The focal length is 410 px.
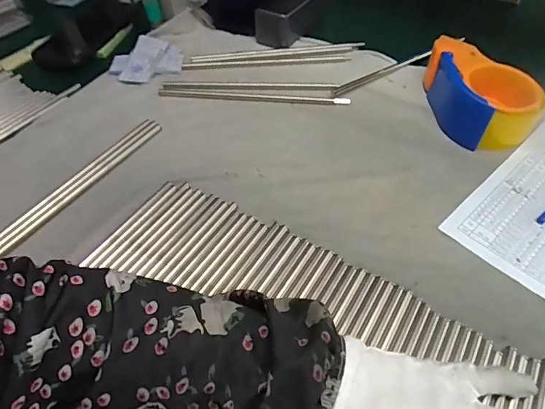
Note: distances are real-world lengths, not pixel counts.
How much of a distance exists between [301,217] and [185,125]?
194 millimetres

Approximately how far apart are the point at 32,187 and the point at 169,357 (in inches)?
12.29

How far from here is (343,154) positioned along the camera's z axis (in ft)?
1.41

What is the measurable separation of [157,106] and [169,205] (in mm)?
161

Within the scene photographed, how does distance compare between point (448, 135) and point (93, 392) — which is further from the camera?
point (448, 135)

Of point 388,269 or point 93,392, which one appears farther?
point 388,269

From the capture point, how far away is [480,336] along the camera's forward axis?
0.975 ft

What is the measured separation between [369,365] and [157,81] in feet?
1.44

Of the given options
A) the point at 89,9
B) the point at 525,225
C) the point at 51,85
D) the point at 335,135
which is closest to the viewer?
the point at 525,225

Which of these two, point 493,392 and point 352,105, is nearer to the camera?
point 493,392

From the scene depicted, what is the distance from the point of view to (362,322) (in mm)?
310

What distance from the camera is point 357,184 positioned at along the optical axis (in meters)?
0.40

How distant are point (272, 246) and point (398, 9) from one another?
0.59m

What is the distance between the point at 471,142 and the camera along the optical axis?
42.6 cm

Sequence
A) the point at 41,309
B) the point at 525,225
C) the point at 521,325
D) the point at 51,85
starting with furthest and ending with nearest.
the point at 51,85 → the point at 525,225 → the point at 521,325 → the point at 41,309

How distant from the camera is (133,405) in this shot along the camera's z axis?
23.0 centimetres

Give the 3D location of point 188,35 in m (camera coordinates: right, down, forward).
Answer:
(-0.124, -0.247, 0.607)

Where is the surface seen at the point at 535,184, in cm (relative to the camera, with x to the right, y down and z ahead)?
(25.9, -2.0, 39.6)

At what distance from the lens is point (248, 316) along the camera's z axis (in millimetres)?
257

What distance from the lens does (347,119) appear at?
47.0 cm

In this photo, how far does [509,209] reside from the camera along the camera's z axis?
1.239 feet

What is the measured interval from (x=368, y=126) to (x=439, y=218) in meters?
0.14

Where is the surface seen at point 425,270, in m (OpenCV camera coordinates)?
(0.127, 0.054, 0.337)
